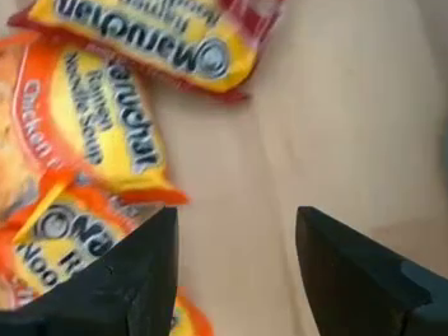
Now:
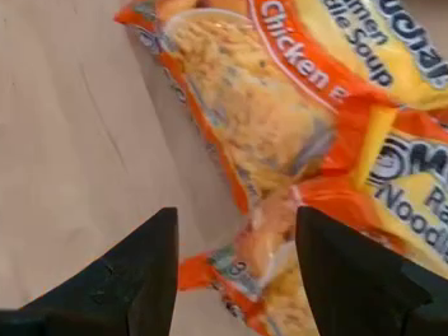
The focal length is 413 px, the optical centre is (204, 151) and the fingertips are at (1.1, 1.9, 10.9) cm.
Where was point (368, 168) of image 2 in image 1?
[26, 227]
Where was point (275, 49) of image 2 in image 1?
[20, 119]
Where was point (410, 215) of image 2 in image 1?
[43, 269]
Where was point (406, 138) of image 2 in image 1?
[80, 208]
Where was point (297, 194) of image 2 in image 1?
out of view
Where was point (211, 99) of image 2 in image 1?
out of view
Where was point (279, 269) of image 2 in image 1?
out of view
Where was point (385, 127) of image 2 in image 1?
[52, 197]
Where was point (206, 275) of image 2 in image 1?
out of view
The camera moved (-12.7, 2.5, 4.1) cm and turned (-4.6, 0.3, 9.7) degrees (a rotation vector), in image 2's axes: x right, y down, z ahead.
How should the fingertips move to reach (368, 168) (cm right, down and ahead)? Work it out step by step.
Match in image 1: (26, 227)
Lens distortion: small
Without the rotation = (26, 227) rotated by (4.6, -0.3, -9.7) degrees = (38, 222)
Disparity in x = 38 - 368 = -330 px
Pixels from centre = 38 - 204 = -166 px
Depth = (focal length * move right - pixels from centre * move ahead) / disparity = (413 * (-12.7) - (-166) * 4.1) / (-330) = (-5245.1 - (-680.6)) / (-330) = -4564.5 / (-330) = 13.8 cm
Right of the camera = (x - centre x) * depth / focal length = (368 - 204) * 13.8 / 413 = 5.5 cm
Down from the camera = (y - centre y) * depth / focal length = (168 - 151) * 13.8 / 413 = 0.6 cm
From the fingertips = (right, down, depth) - fingertips = (5.5, 0.6, 13.8) - (1.1, 1.9, 10.9) = (4.4, -1.3, 2.9) cm
Between the fingers? no
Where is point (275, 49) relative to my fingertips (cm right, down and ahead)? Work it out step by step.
Match in image 1: (20, 119)
Lens distortion: small
Without the rotation = (20, 119) rotated by (4.6, -0.3, -9.7) degrees = (11, 117)
Disparity in x = 11 - 275 = -264 px
Pixels from centre = 11 - 204 = -193 px
Depth = (focal length * move right - pixels from centre * move ahead) / disparity = (413 * (-12.7) - (-193) * 4.1) / (-264) = (-5245.1 - (-791.3)) / (-264) = -4453.8 / (-264) = 16.9 cm
Right of the camera = (x - centre x) * depth / focal length = (275 - 204) * 16.9 / 413 = 2.9 cm
Down from the camera = (y - centre y) * depth / focal length = (49 - 151) * 16.9 / 413 = -4.2 cm
From the fingertips = (right, down, depth) - fingertips = (2.9, -4.2, 16.9) - (1.1, 1.9, 10.9) = (1.8, -6.1, 6.0) cm
Between the fingers? no
